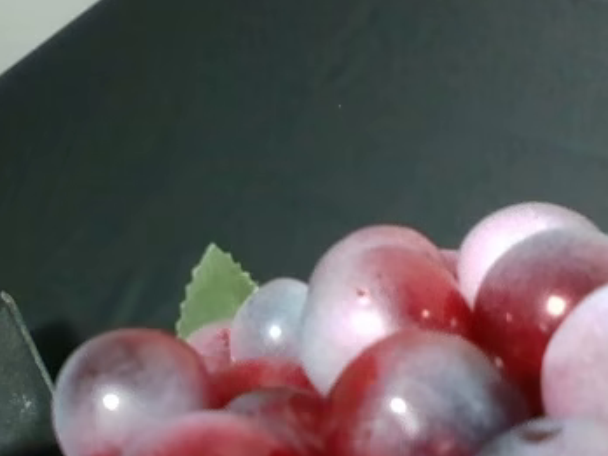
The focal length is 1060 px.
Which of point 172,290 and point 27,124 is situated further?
point 27,124

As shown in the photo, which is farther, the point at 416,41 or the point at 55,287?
the point at 416,41

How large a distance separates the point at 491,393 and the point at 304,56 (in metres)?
0.485

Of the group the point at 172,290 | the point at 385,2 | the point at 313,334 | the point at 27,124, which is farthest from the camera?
the point at 385,2

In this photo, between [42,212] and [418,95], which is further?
[418,95]

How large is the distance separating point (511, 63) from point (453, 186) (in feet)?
0.312

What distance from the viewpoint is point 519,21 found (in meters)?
0.592

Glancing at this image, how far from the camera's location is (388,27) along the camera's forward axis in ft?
1.940

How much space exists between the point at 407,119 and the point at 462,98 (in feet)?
0.102

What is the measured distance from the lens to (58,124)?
1.755ft

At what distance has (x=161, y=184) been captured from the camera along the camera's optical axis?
510 mm

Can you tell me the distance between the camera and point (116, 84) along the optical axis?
21.92 inches

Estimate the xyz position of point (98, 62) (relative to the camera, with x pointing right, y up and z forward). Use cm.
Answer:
(-10.9, 8.9, 56.6)

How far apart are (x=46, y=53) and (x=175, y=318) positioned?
0.184m

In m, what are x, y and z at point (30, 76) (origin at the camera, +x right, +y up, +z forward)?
(-0.145, 0.081, 0.559)

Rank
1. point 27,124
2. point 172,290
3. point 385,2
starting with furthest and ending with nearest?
point 385,2, point 27,124, point 172,290

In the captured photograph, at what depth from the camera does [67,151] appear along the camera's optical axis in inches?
20.60

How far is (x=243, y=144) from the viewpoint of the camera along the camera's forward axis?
0.529m

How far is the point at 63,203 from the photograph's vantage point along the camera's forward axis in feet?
1.643

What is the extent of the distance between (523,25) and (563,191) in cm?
12.6

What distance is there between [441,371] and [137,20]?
51.5 cm

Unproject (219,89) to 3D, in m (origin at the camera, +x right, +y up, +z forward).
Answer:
(-0.044, 0.072, 0.556)

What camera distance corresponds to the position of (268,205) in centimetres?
50.1
